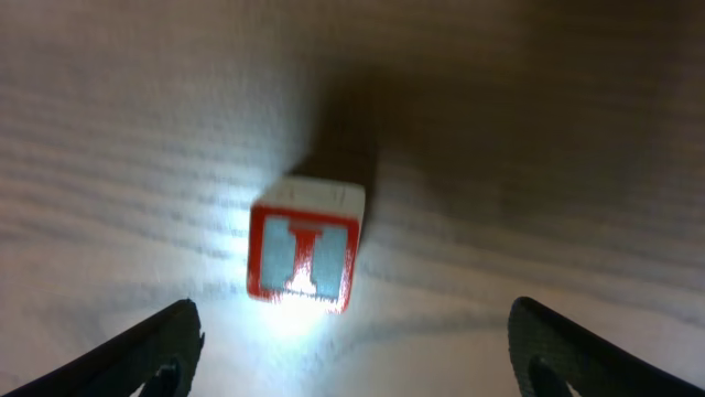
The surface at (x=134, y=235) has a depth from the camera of 134 mm.
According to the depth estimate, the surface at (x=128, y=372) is 67 mm from the camera.
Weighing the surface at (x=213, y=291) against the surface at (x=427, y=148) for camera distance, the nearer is the surface at (x=427, y=148).
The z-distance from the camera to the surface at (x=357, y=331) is 139 mm.
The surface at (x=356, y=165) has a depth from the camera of 121 mm.
